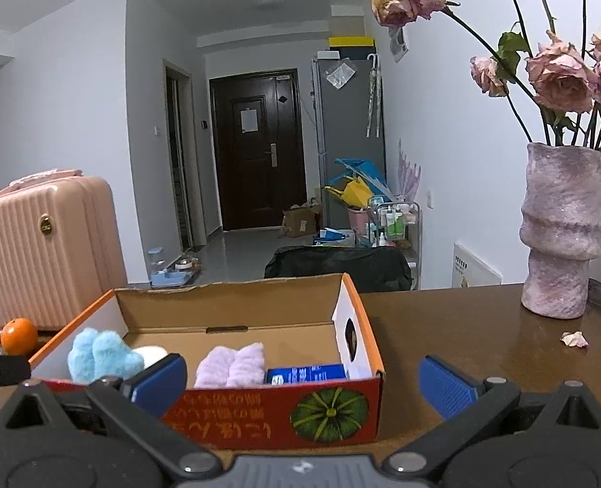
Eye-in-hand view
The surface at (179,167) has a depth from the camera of 3.549 meters.
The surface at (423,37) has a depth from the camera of 1.466 meters.
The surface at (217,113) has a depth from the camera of 4.438 meters.
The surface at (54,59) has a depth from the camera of 2.237 meters.
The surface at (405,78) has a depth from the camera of 1.925 meters.
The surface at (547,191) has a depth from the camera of 0.377 meters.
